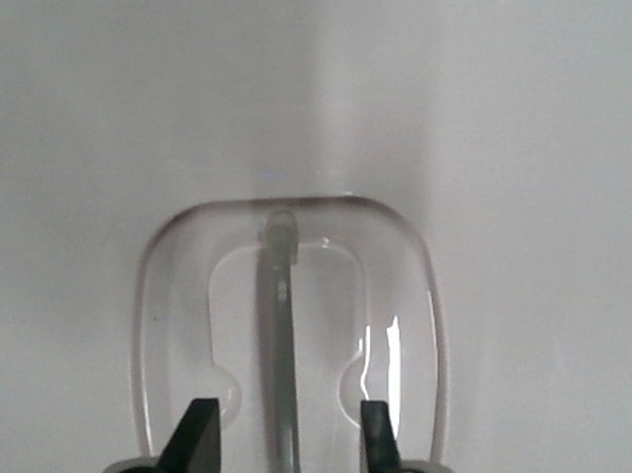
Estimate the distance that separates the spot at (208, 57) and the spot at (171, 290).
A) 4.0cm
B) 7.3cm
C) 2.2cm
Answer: B
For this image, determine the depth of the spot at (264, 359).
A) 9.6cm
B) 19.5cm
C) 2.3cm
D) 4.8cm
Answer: B
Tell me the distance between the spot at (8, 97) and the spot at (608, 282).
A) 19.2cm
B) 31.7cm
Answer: A
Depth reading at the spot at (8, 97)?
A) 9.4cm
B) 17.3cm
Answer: B
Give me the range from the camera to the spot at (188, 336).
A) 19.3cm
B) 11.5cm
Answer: A
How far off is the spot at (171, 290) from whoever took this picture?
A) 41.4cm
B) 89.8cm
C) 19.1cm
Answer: C
